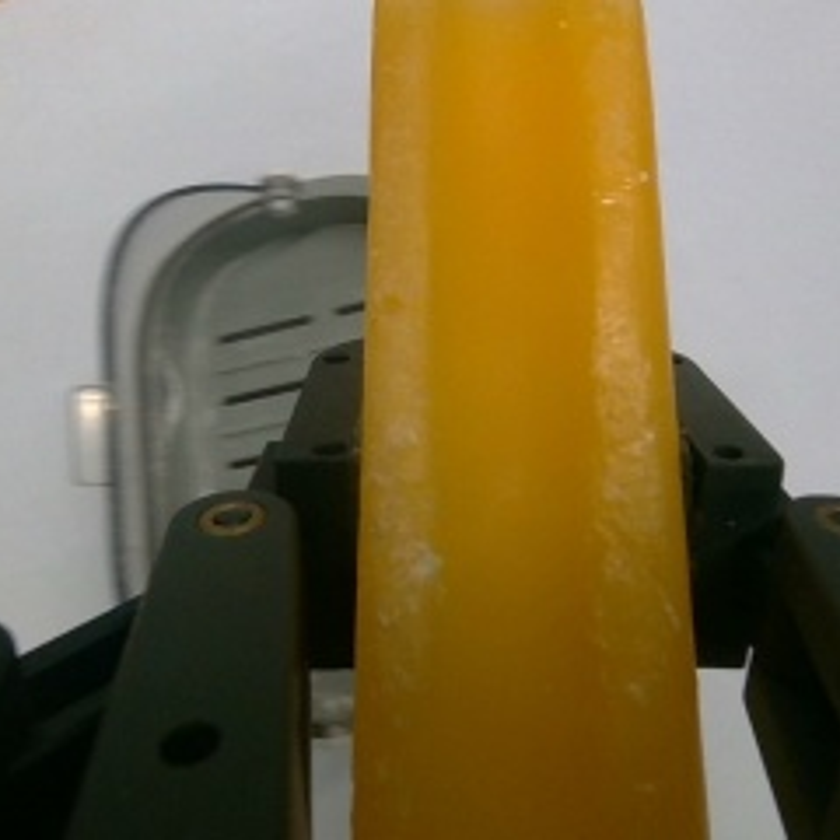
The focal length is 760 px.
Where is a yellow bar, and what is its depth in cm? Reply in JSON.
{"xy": [526, 729], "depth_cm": 6.8}
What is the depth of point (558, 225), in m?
0.080
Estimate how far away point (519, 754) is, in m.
0.068
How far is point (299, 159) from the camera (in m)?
0.233
